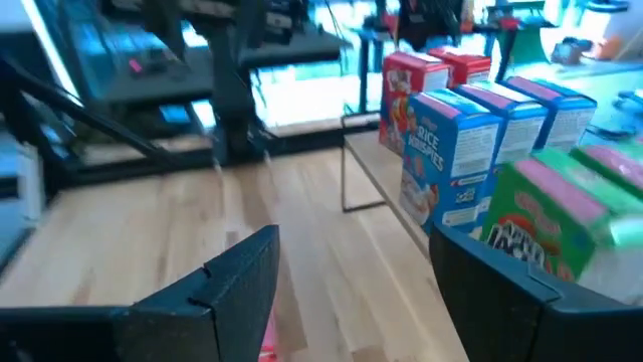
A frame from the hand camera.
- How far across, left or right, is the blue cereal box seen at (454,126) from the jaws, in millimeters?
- Looks like 84 mm to the right.
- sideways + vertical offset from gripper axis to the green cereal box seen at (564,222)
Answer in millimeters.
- Move the gripper 107 mm to the right and 21 mm down.
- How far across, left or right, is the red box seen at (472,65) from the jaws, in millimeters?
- Looks like 162 mm to the right.
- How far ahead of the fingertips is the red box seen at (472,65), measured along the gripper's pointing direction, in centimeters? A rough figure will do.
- Approx. 32 cm.
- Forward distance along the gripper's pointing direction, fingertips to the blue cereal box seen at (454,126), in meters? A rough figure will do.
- 0.15 m or so.
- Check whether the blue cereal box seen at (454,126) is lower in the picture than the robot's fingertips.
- No.
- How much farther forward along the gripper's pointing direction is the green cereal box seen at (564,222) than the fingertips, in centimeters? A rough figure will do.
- Around 5 cm forward.
